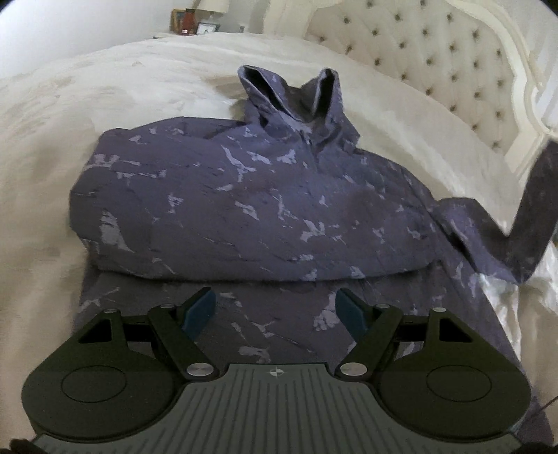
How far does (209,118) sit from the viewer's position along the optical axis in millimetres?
301

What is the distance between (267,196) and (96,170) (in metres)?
0.158

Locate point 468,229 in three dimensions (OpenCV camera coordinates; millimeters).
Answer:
(290, -7, 316)

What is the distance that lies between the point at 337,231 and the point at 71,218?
0.749 ft

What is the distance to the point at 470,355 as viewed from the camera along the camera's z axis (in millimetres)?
54

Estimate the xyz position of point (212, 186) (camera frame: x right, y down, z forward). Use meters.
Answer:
(-0.058, -0.043, 0.226)

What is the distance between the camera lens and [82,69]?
31.6cm

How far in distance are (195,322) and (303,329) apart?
0.270 feet

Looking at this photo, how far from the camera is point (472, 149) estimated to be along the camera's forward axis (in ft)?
2.481

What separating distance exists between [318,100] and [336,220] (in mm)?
249

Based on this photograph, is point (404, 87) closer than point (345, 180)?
No

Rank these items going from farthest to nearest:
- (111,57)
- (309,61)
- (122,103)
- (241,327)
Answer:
(309,61)
(111,57)
(122,103)
(241,327)

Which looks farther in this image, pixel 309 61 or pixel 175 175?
pixel 309 61

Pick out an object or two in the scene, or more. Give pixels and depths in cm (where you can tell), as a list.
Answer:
- tufted headboard (435, 59): 86.4 cm
- bed (87, 97): 26.1 cm
- purple hooded jacket (251, 209): 22.7 cm
- nightstand (166, 35)
- sleeve (537, 209)

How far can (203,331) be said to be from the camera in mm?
140

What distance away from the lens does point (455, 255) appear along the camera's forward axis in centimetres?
28.5

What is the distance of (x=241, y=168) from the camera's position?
26.1cm

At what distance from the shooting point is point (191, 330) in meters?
0.099
